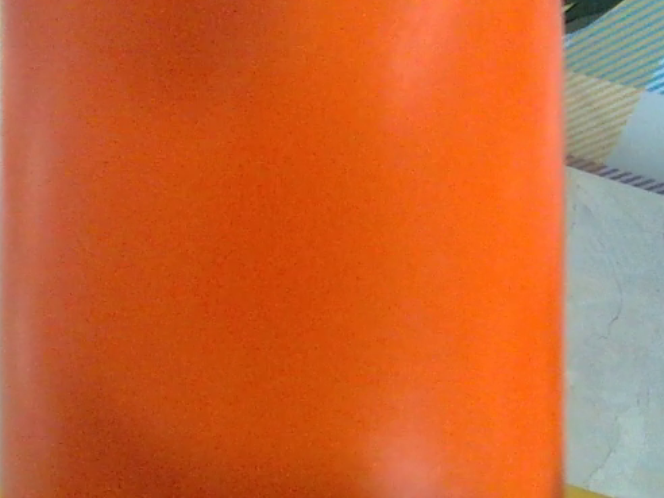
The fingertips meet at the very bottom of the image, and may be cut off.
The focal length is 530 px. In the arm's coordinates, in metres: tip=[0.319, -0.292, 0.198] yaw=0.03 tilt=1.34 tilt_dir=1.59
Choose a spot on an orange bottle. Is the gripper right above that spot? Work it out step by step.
Orange bottle: at (282, 181)
Where the gripper would land: (277, 479)
Offset right in the picture ≈ -0.004 m
Offset up in the picture ≈ -0.005 m, after correcting for the viewing angle (in raw pixels, the point is above the landing spot)
Picture right, in the arm's axes = (cos(yaw), sin(yaw)) = (cos(0.03), sin(0.03)) = (1.000, 0.030)
Picture up, in the arm's axes = (-sin(yaw), cos(yaw)) = (-0.030, 1.000)
Move = offset right × picture right + offset up × picture up = -0.004 × (1.000, 0.030) + (-0.005) × (-0.030, 1.000) = (-0.004, -0.005) m
Goal = tip + move = (0.319, -0.292) + (-0.004, -0.005) = (0.315, -0.297) m
Length of the move = √((-0.004)² + (-0.005)²) = 0.006 m
Lined up (within 0.02 m)? 0.006 < 0.02, so yes
